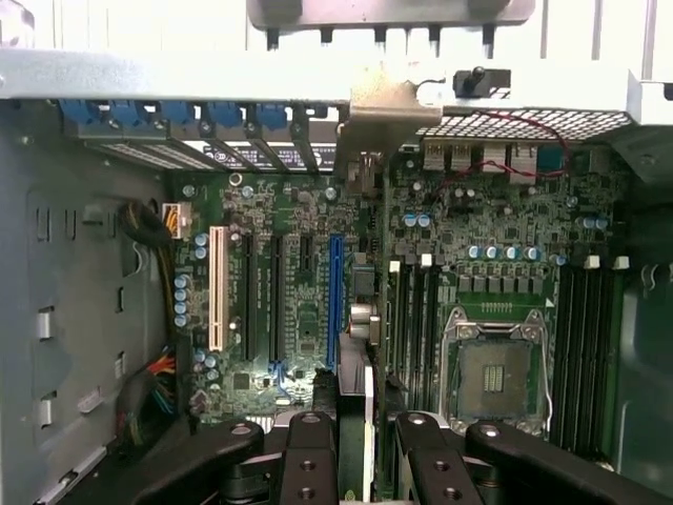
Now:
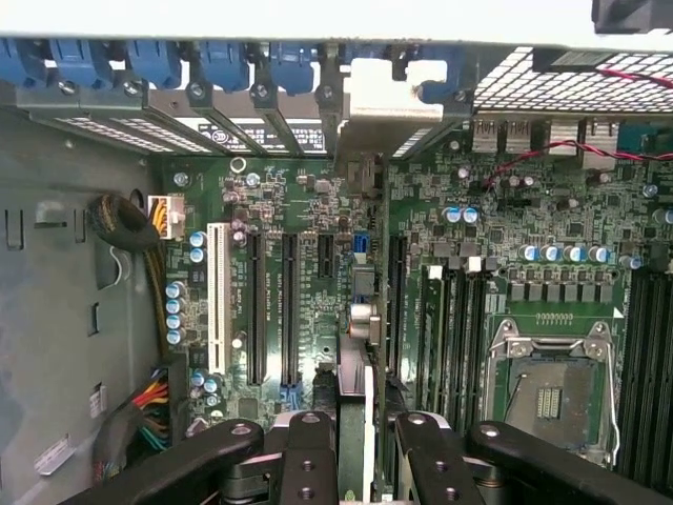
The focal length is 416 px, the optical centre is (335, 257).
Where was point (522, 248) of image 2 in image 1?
[468, 248]
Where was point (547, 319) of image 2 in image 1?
[490, 307]
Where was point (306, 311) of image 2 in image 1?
[290, 300]
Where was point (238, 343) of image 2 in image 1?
[233, 326]
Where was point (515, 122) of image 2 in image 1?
[458, 146]
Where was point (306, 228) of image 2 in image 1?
[291, 231]
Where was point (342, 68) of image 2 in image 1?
[308, 112]
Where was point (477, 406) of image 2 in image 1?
[433, 381]
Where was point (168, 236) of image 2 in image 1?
[178, 236]
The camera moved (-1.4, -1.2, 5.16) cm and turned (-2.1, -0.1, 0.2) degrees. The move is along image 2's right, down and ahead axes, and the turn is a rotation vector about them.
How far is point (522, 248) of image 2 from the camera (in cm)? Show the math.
In image 1: (468, 248)
Lens distortion: small
Corrected for the turn = (468, 248) rotated by (2.1, 0.1, -0.2) degrees = (469, 232)
Shift in x = 469 − 522 = -53 px
Pixels from centre = 469 − 335 = 134 px
Depth = (focal length × move right − pixels from centre × move ahead) / shift = (416 × (-1.4) − 134 × 5.16) / (-53) = (-582.4 − 691.44) / (-53) = -1273.84 / (-53) = 24.0 cm
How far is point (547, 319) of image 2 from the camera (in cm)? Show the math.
In image 1: (490, 307)
Lens distortion: small
Corrected for the turn = (490, 307) rotated by (2.1, 0.1, -0.2) degrees = (490, 291)
Shift in x = 490 − 547 = -57 px
Pixels from centre = 490 − 335 = 155 px
Depth = (focal length × move right − pixels from centre × move ahead) / shift = (416 × (-1.4) − 155 × 5.16) / (-57) = (-582.4 − 799.8) / (-57) = -1382.2 / (-57) = 24.2 cm
